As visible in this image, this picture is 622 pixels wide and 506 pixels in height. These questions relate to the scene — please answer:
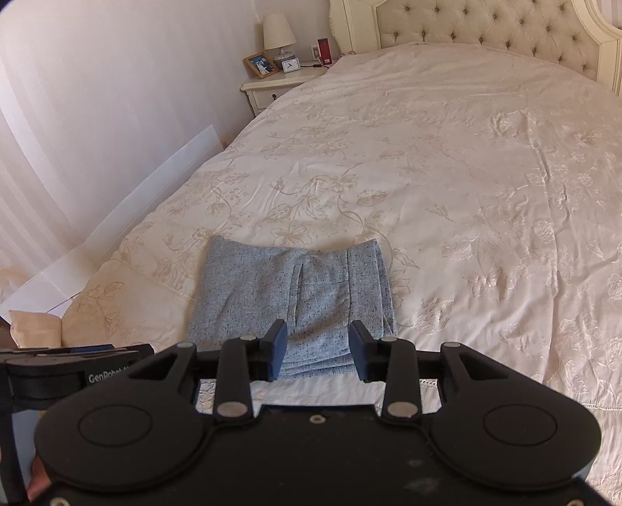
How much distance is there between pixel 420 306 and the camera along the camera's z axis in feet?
1.284

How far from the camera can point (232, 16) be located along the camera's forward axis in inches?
55.07

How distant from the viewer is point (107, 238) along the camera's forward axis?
113.0cm

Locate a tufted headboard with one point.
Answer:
(466, 23)

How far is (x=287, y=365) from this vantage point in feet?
1.123

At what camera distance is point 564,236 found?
40.4 centimetres

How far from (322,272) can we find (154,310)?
0.316 meters

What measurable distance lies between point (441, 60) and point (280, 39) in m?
1.149

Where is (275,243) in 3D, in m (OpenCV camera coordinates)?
(-0.074, -0.026, 0.511)

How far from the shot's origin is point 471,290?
0.392m

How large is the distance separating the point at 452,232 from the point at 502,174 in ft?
0.808

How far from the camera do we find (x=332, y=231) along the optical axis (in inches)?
20.05

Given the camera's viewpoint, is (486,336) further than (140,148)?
No

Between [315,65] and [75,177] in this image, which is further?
[315,65]

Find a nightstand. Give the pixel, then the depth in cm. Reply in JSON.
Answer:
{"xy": [271, 88], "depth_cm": 164.6}

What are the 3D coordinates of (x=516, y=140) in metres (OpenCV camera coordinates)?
(0.566, -0.337, 0.630)

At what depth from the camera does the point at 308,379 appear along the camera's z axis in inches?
14.05

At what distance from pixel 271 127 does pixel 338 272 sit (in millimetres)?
671

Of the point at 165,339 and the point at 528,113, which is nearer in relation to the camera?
the point at 165,339

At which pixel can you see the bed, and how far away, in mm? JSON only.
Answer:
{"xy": [466, 175], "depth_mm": 557}
